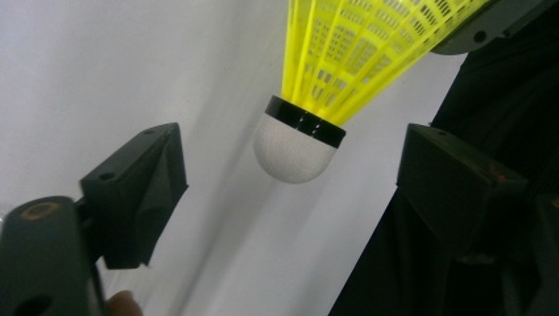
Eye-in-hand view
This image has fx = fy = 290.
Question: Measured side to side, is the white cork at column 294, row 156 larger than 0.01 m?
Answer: Yes.

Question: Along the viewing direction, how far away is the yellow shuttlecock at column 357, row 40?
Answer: ~0.077 m.

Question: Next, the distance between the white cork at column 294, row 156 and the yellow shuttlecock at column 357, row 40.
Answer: ~0.037 m.

